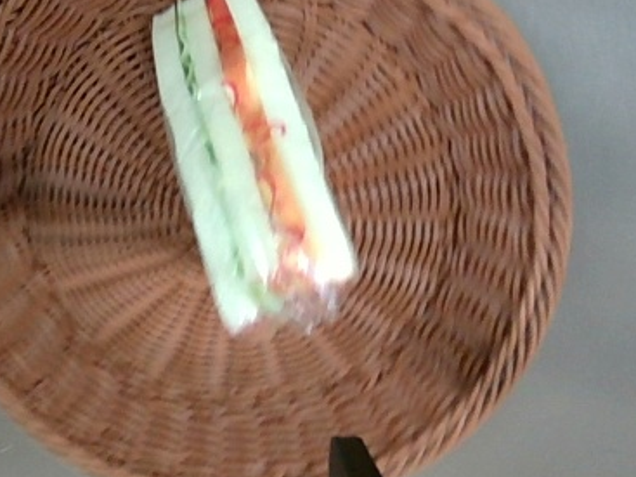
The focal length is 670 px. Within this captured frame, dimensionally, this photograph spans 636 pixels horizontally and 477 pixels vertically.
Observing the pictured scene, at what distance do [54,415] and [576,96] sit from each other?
0.302 m

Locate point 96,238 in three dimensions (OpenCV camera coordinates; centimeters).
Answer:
(-11.4, 0.0, 33.4)

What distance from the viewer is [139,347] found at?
0.357 m

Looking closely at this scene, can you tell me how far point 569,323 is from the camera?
1.243ft

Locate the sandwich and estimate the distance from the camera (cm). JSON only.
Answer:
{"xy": [253, 176], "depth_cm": 23.3}

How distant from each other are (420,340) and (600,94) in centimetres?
14.8

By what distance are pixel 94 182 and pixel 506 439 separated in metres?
0.271

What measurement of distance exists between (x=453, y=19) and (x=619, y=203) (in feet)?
0.485

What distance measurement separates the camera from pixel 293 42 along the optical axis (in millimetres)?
305

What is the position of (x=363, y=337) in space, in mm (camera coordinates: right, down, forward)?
(22, 51, 360)

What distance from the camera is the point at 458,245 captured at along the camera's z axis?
1.132 ft

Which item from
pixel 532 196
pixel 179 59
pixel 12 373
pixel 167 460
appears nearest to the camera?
pixel 179 59

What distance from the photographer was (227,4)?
10.38 inches

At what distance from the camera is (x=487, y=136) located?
0.303m

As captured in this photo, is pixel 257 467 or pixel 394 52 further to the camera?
pixel 257 467

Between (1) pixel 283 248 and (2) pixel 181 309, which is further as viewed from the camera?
(2) pixel 181 309

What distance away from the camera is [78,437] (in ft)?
1.106

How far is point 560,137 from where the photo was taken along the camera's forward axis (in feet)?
0.932
